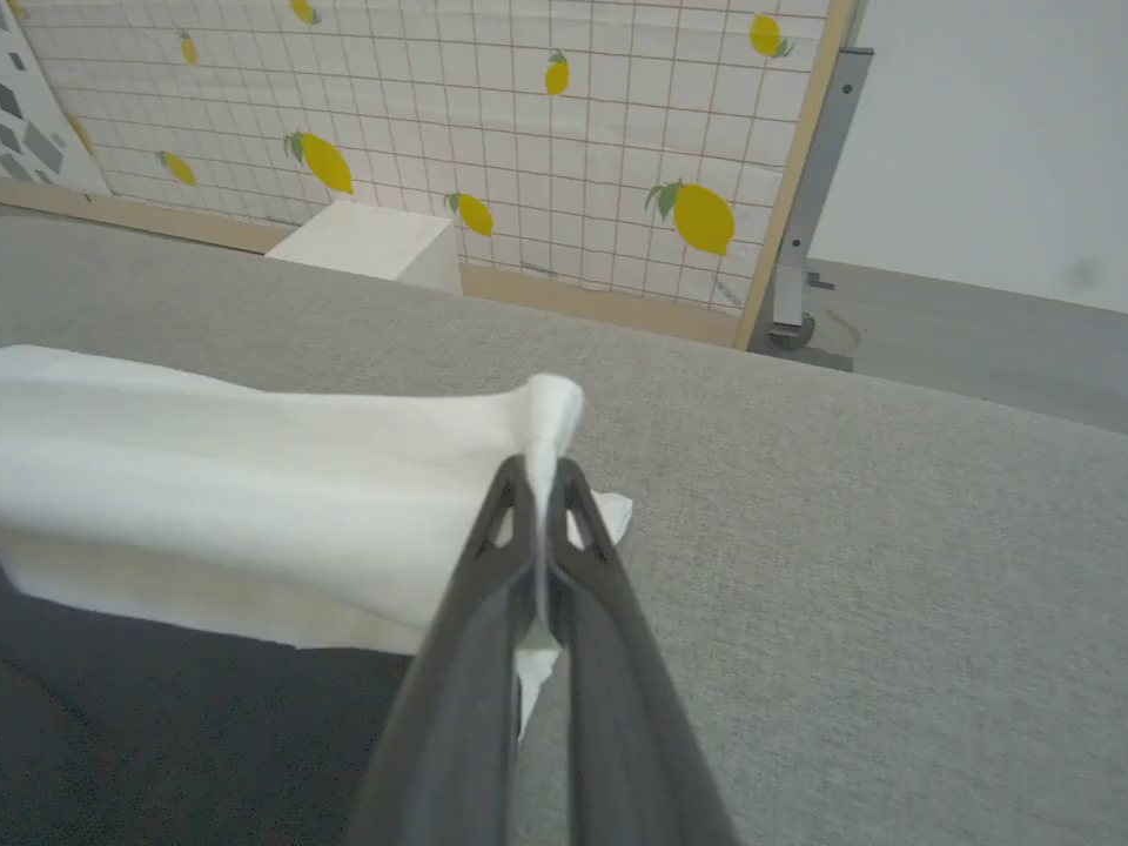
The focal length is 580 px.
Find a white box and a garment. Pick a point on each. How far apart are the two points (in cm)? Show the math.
White box: at (360, 239), depth ≈ 86.8 cm
Garment: at (26, 720), depth ≈ 18.1 cm
Offset in the image plane ≈ 38.0 cm
Depth offset = 86.8 − 18.1 = 68.7 cm
Distance = √(offset in the image plane² + depth offset²) = √(38.0² + 68.7²) = 78.5 cm
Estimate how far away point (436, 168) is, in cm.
84.2
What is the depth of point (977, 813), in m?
0.164
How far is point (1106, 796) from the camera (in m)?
0.166
